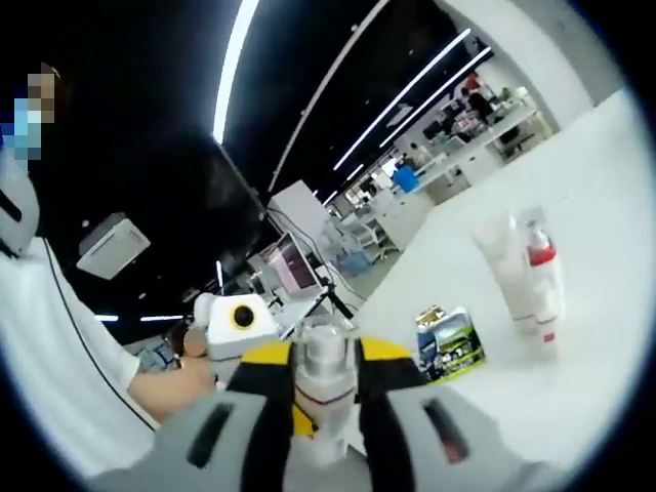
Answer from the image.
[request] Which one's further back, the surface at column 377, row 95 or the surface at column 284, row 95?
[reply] the surface at column 377, row 95
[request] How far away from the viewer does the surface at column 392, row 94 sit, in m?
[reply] 3.59 m
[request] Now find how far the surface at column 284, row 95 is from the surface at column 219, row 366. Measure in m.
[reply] 3.08 m
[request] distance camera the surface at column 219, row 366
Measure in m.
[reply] 0.16 m
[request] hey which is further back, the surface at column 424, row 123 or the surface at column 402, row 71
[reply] the surface at column 424, row 123
